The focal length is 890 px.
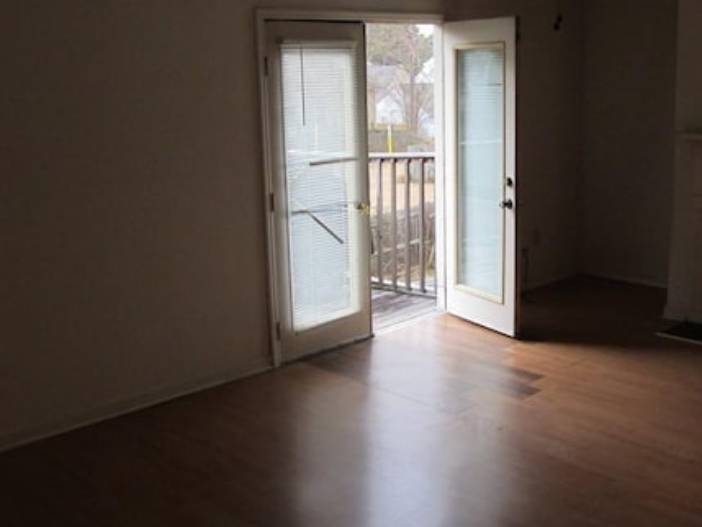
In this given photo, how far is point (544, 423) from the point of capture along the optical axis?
4328mm

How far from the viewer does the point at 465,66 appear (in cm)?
577

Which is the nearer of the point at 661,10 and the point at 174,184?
the point at 174,184

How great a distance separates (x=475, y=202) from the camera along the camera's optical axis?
593 centimetres

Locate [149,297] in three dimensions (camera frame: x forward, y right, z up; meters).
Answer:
(4.67, -1.03, -0.17)

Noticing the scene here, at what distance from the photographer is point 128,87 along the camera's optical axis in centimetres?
443

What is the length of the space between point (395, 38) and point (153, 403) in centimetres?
567

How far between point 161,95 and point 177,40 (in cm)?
30

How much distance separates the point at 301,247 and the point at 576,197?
2.91 meters

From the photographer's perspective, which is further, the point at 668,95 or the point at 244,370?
the point at 668,95

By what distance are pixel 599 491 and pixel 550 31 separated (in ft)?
13.8

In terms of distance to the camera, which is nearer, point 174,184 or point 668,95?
point 174,184

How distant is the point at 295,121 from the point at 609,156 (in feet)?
9.88

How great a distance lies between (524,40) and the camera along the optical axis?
259 inches

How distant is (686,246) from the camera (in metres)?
5.71

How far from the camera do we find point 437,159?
6.16 metres

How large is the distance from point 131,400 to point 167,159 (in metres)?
1.25

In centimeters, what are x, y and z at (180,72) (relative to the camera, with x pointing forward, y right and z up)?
(462, -87, 98)

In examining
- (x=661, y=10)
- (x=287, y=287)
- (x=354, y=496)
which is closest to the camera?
(x=354, y=496)

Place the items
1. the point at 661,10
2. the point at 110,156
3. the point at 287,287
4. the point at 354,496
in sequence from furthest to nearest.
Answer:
the point at 661,10
the point at 287,287
the point at 110,156
the point at 354,496

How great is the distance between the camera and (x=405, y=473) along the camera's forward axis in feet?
12.7

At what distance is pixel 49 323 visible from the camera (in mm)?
4318

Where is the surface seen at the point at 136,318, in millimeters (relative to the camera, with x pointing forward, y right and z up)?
(4642, -1092, -280)
